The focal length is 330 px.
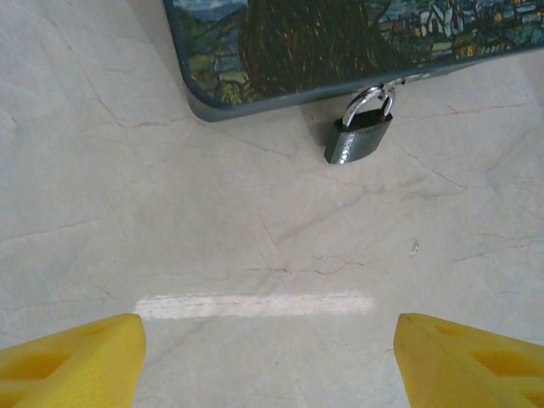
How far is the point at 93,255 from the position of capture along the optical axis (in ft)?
0.577

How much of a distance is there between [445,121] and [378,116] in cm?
7.0

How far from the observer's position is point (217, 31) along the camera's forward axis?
105mm

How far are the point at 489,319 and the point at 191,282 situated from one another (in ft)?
0.711

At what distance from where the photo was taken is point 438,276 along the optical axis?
227mm

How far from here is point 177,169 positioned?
179 mm

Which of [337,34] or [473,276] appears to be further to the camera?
[473,276]

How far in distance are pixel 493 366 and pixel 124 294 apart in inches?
6.68

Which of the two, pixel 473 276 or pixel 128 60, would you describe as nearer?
pixel 128 60

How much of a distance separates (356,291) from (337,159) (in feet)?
0.286

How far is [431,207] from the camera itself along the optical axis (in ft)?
0.716

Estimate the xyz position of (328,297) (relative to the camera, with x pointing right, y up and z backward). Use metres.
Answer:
(0.039, -0.058, -0.211)

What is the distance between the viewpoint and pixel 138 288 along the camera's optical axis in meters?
0.184

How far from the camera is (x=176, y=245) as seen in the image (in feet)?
0.607

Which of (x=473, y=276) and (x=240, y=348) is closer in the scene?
(x=240, y=348)

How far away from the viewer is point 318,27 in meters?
0.111

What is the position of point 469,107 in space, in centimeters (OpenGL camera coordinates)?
(13.1, 6.3, -21.4)

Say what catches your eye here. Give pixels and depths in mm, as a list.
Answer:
- starry blue box (297, 51): 111 mm
- bench (170, 229): 183 mm
